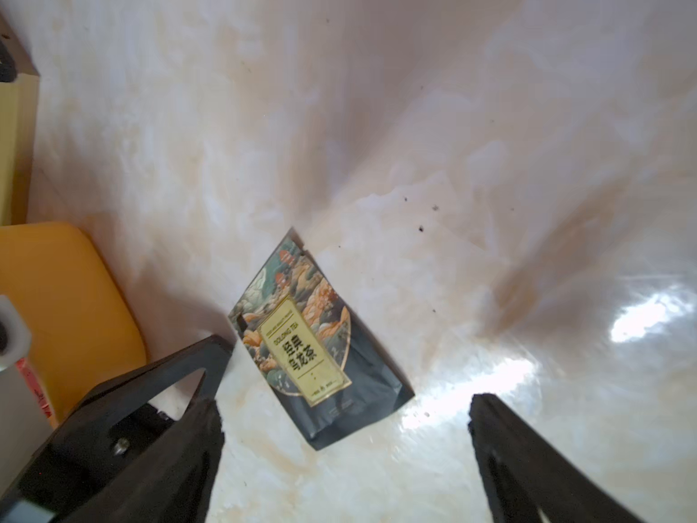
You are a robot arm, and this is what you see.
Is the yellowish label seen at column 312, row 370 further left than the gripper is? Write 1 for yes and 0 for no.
1
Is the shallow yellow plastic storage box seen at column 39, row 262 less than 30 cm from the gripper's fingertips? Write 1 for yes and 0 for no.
1
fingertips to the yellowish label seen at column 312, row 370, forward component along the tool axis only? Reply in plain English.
5.5 cm more.
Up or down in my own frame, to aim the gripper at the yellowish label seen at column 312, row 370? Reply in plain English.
Shift down.
